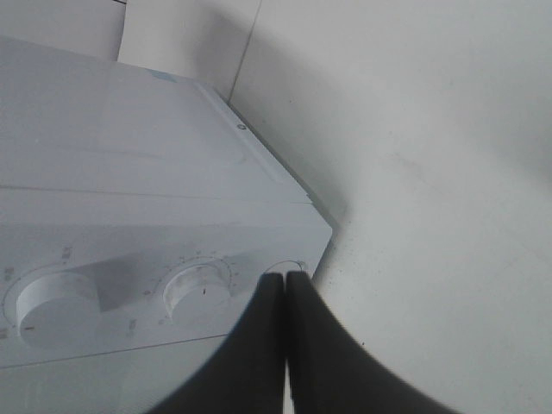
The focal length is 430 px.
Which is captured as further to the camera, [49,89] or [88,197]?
[49,89]

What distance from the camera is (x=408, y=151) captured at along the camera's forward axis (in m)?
0.255

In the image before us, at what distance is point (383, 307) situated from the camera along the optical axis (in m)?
0.267

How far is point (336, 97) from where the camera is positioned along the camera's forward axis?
1.018ft

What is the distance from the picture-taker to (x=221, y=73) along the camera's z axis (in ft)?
1.512

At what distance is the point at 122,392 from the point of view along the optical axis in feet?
0.927

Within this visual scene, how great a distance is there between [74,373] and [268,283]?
0.206 m

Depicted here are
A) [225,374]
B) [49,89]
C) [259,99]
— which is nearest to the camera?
[225,374]

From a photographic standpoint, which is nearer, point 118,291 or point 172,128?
point 118,291

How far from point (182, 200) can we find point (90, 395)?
138mm

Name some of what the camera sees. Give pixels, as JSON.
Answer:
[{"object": "round button", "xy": [294, 267]}]

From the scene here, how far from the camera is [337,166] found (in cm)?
30.8

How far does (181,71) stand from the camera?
552 mm

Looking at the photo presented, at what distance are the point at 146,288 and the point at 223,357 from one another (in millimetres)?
181

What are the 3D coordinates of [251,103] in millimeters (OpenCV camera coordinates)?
(-24, -83, 410)

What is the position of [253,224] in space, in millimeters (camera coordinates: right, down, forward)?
(-14, 20, 255)

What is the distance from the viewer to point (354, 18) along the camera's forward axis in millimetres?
300

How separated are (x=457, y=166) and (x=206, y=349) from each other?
0.201m
